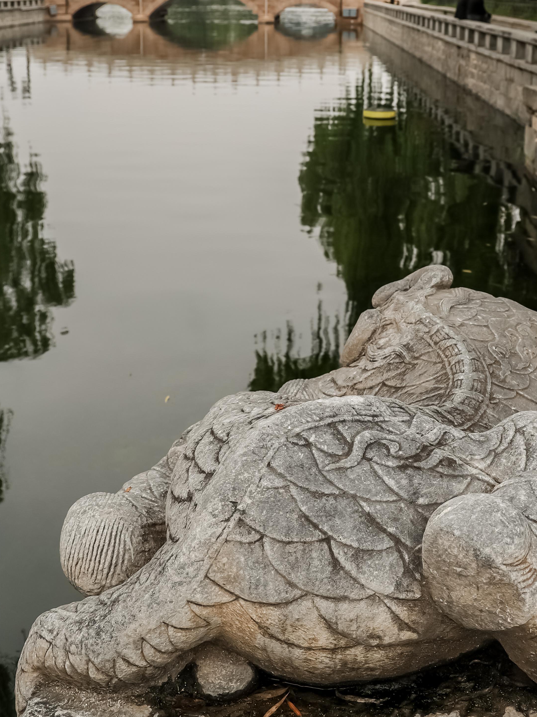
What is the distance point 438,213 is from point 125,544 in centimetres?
724

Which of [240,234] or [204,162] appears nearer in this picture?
[240,234]

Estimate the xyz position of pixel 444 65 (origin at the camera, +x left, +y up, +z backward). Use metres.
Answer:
(-3.87, 6.42, -19.97)

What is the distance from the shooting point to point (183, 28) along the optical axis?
44202mm

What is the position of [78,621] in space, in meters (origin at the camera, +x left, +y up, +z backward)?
(0.37, -0.52, -1.91)

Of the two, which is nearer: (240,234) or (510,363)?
(510,363)

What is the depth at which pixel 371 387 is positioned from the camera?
272cm

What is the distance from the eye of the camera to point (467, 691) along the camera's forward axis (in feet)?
6.05

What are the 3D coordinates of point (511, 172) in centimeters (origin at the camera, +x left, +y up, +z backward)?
(-280, 213, -1053)

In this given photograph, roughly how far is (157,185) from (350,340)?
24.7ft

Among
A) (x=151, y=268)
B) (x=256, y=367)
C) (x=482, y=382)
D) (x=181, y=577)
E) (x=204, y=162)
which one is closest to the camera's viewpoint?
(x=181, y=577)

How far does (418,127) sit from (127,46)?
20.4m

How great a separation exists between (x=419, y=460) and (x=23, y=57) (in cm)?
2525

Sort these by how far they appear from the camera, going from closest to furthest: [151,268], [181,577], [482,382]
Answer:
[181,577] → [482,382] → [151,268]

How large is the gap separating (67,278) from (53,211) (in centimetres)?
211

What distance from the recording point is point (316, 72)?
22.1 meters

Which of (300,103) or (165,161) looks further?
(300,103)

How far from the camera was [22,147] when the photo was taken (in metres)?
12.1

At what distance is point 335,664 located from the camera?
1.76 m

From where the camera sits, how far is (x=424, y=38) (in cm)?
2324

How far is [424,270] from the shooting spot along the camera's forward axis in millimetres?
3216

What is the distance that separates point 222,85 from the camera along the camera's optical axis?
19.3 m

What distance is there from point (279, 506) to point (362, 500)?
152 mm
